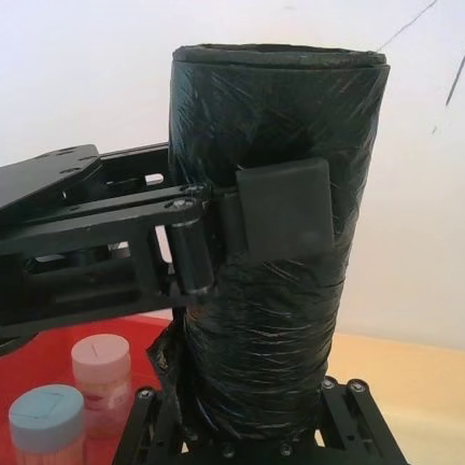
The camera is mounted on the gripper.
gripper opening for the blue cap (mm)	47
